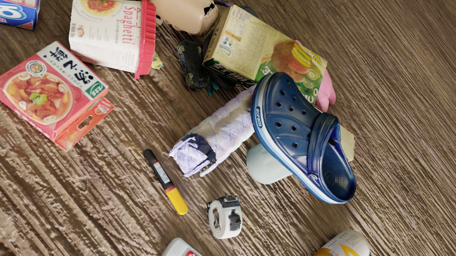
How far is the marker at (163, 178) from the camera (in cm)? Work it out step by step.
Opposite edges: (145, 149), (185, 214)
Physical span across the view ≈ 12.5 cm
Span in the image = √((185 − 145)² + (214 − 149)²) = 76 px
Focal length ≈ 330 px
Distance = focal length × physical span ÷ span in the image = 330 × 12.5 ÷ 76 = 54.3 cm
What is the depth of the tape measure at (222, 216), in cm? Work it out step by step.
Opposite edges: (225, 194), (225, 238)
Physical span across the view ≈ 7.4 cm
Span in the image = 238 − 194 = 44 px
Distance = focal length × physical span ÷ span in the image = 330 × 7.4 ÷ 44 = 55.5 cm
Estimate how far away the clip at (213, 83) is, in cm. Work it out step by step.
Opposite edges: (211, 74), (209, 95)
Physical span across the view ≈ 4.3 cm
Span in the image = √((211 − 209)² + (95 − 74)²) = 21 px
Distance = focal length × physical span ÷ span in the image = 330 × 4.3 ÷ 21 = 67.6 cm
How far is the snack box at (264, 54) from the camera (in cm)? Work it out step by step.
Opposite edges: (207, 36), (334, 102)
Physical span across the view ≈ 28.1 cm
Span in the image = √((334 − 207)² + (102 − 36)²) = 143 px
Distance = focal length × physical span ÷ span in the image = 330 × 28.1 ÷ 143 = 64.8 cm
